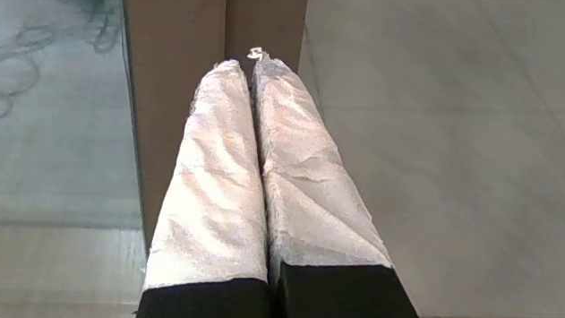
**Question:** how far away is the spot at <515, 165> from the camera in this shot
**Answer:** 136.6 cm

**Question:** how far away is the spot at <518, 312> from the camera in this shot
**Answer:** 113.4 cm

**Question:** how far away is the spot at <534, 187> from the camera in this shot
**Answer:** 133.3 cm

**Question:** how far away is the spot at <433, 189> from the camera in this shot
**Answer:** 127.7 cm

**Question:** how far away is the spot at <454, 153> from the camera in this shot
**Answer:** 136.5 cm

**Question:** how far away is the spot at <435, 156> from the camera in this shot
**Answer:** 134.3 cm

